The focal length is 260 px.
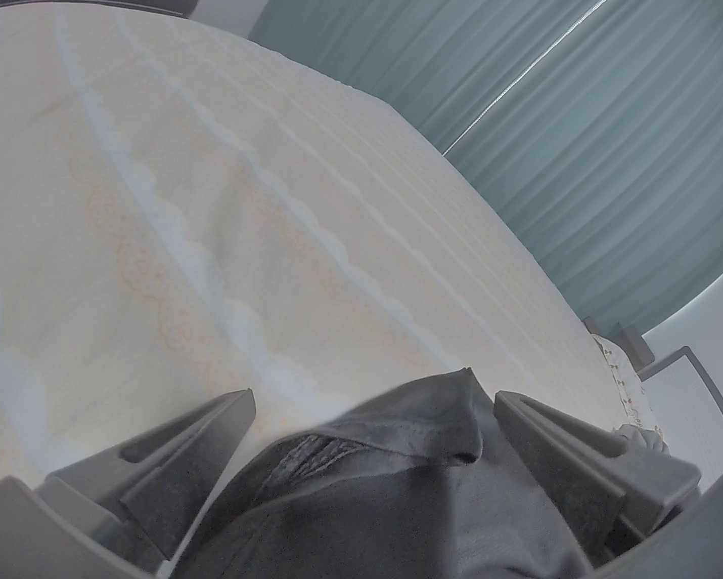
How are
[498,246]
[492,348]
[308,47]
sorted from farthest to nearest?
[308,47] > [498,246] > [492,348]

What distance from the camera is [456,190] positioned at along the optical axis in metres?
0.62

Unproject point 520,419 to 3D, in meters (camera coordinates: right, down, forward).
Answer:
(0.052, 0.044, 0.074)

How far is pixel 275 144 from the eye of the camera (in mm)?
182

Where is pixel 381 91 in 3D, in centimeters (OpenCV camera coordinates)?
(9.8, -106.3, 118.7)

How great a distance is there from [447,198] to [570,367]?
0.39 meters

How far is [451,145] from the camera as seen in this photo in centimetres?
118.5

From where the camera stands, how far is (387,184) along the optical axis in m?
0.28

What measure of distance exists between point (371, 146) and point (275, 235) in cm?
28.8

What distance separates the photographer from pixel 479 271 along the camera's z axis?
314mm

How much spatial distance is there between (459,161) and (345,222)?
4.262 ft

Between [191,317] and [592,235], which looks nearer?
[191,317]

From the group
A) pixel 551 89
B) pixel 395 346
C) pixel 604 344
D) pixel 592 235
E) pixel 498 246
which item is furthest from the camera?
pixel 592 235

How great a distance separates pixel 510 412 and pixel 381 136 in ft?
1.60

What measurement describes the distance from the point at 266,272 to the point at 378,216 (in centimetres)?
13.1

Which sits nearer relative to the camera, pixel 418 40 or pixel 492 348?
pixel 492 348

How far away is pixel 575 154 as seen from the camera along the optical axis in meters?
0.95

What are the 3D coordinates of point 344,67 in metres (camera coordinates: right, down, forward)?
(-0.114, -1.258, 1.194)

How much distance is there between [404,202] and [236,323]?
0.785 feet

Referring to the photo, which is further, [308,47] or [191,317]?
[308,47]

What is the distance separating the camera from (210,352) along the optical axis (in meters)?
0.08

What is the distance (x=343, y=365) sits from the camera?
11.3cm

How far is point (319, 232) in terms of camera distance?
0.15 m
